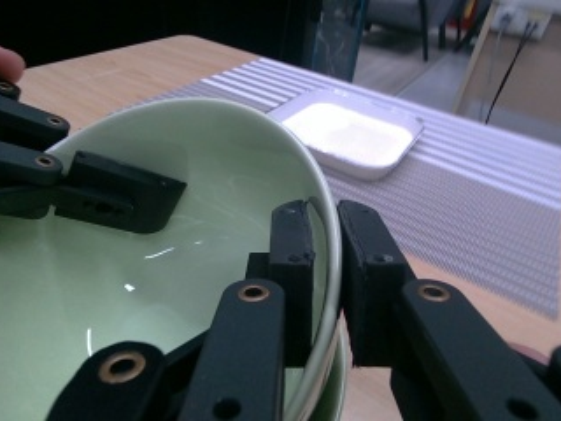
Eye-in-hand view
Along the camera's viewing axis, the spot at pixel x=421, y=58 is 2930 millimeters out.
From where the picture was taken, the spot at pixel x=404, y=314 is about 66 millimeters away.
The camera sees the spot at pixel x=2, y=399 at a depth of 97 millimeters.
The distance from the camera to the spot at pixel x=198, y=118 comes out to 126 millimeters.
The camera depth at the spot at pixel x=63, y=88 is 461 millimeters.
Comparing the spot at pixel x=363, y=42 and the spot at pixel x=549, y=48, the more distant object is the spot at pixel x=363, y=42.
